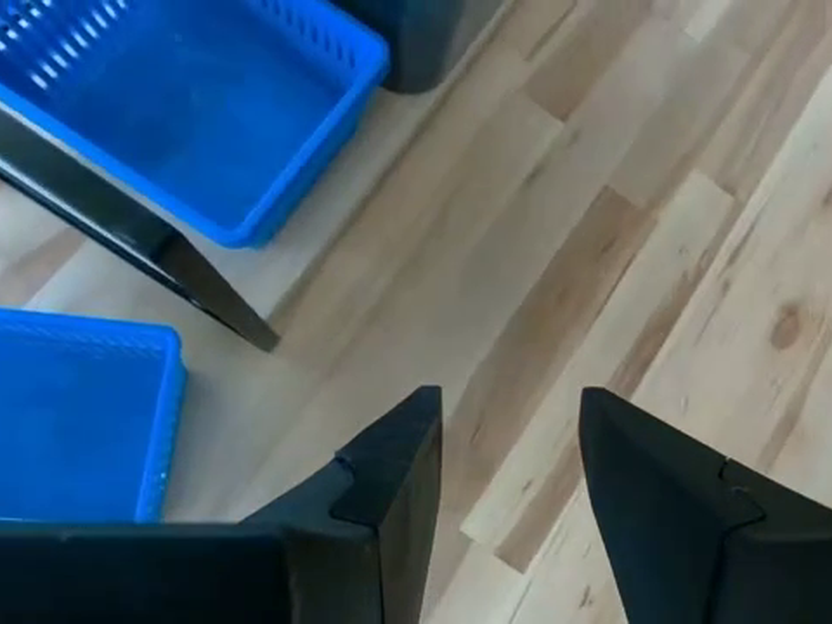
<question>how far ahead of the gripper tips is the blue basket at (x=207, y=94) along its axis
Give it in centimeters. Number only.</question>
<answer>22.9</answer>
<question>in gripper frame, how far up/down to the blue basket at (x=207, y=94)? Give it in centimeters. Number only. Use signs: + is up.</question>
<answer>6.6</answer>
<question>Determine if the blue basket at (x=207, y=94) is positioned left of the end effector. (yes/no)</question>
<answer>yes</answer>
